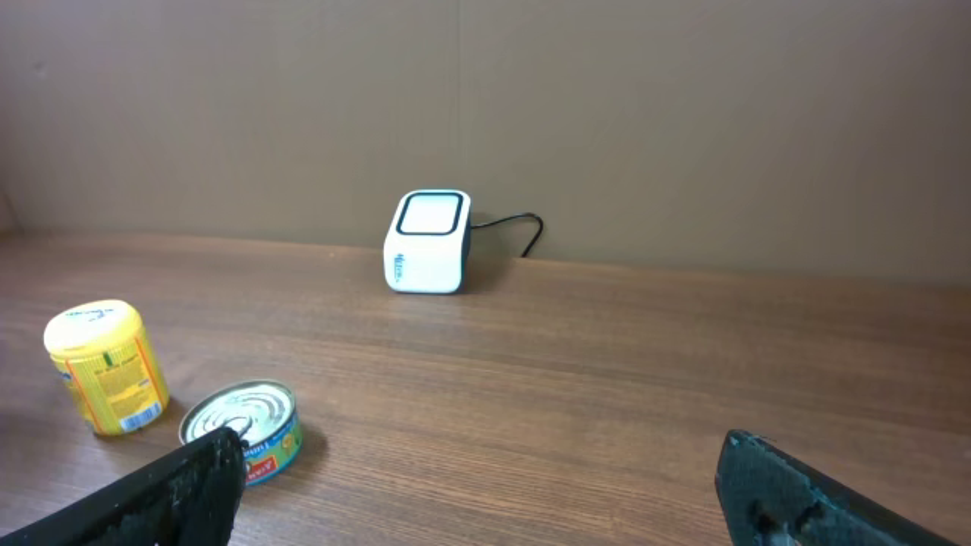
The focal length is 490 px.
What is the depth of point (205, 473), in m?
0.083
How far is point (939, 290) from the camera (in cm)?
52.5
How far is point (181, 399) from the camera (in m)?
0.405
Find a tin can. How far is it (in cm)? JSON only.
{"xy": [251, 408], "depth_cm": 34.0}
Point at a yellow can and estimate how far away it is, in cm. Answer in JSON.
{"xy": [96, 335], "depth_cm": 33.7}
